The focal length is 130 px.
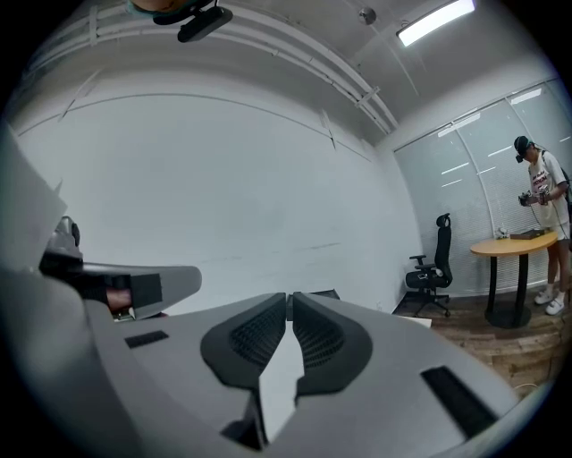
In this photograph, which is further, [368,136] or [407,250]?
[368,136]

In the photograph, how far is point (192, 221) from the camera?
1.603ft

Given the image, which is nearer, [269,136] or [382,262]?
[269,136]

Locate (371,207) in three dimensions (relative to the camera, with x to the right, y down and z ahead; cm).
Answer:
(92.9, -22.2, 135.3)

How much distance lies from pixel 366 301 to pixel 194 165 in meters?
1.559

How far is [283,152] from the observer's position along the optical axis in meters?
0.824

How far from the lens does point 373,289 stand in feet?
3.627

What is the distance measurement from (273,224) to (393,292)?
1829mm

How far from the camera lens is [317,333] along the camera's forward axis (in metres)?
0.072

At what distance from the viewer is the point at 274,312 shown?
0.089 meters

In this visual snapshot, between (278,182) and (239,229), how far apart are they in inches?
13.78

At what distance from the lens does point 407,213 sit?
1.713 metres

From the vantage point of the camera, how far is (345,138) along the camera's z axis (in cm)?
144.1

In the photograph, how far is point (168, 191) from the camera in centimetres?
44.8

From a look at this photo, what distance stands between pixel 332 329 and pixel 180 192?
66.4cm

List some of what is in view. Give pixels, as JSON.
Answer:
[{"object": "office chair", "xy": [433, 267]}, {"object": "person", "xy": [542, 193]}]

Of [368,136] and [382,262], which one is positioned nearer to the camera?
[382,262]

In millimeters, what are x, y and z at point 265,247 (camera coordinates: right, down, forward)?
(-103, 93, 639)
